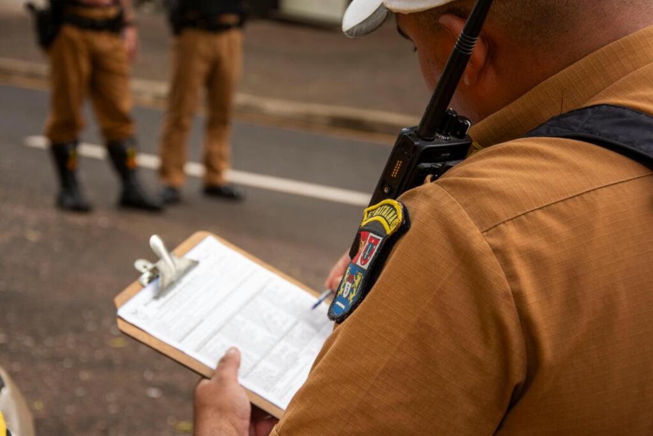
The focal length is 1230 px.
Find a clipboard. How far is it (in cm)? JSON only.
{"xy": [178, 353], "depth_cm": 153.5}
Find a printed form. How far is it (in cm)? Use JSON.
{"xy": [237, 319], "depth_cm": 159.6}
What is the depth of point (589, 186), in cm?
125.0
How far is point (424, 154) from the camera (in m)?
1.304
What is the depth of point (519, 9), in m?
1.282
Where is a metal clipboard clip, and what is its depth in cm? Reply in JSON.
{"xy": [162, 266], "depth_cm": 157.8}
